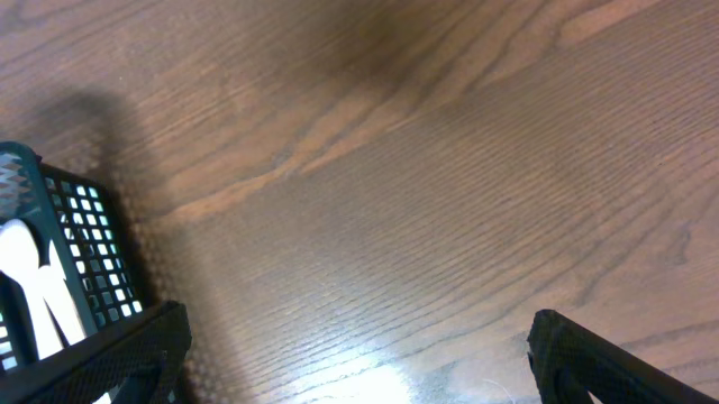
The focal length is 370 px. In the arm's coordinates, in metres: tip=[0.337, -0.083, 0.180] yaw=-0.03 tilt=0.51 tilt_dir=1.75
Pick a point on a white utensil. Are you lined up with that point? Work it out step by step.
White utensil: pixel (18, 250)
Where the gripper would land: (384, 262)
Error right in the picture ≈ -0.302 m
Error up in the picture ≈ 0.004 m
Picture right, in the arm's axes = (cos(yaw), sin(yaw)) = (cos(-0.03), sin(-0.03)) = (1.000, -0.030)
Picture up, in the arm's axes = (-sin(yaw), cos(yaw)) = (0.030, 1.000)
Move = error right · picture right + error up · picture up = -0.302 · (1.000, -0.030) + 0.004 · (0.030, 1.000) = (-0.302, 0.013) m
New position = tip + move = (0.337, -0.083) + (-0.302, 0.013) = (0.035, -0.070) m
Distance to move = √((-0.302)² + 0.013²) = 0.302 m
Lined up (within 0.02 m)? 0.302 ≥ 0.02, so no
